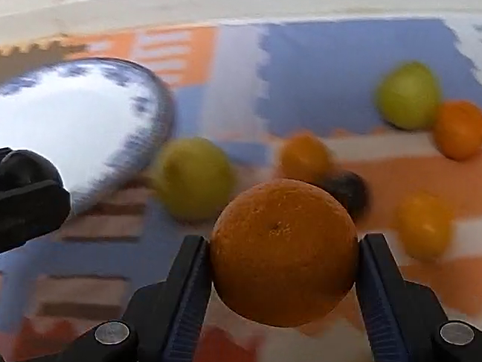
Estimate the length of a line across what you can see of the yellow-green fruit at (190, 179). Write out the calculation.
Physical size: about 4.4 cm
Edges: (160, 200), (226, 156)
Apparent size = sqrt((226 - 160)^2 + (200 - 156)^2) = 79 px
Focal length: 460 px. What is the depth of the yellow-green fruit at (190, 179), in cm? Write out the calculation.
Distance = focal length * physical size / apparent size = 460 * 4.4 / 79 = 25.6 cm
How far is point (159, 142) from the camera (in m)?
0.315
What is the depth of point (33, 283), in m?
0.227
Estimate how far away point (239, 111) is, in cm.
34.9
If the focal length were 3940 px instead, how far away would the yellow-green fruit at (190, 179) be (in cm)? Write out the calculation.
Distance = focal length * physical size / apparent size = 3940 * 4.4 / 79 = 219.4 cm
